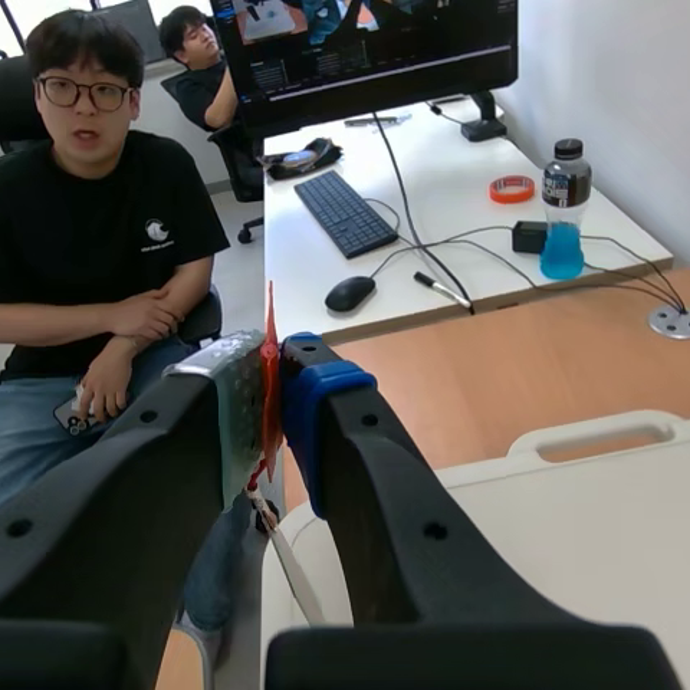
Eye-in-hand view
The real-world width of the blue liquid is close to 0.06 m.
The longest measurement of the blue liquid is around 0.09 m.
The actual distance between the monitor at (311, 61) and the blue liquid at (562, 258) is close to 0.67 m.
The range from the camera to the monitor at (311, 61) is 1.18 m.
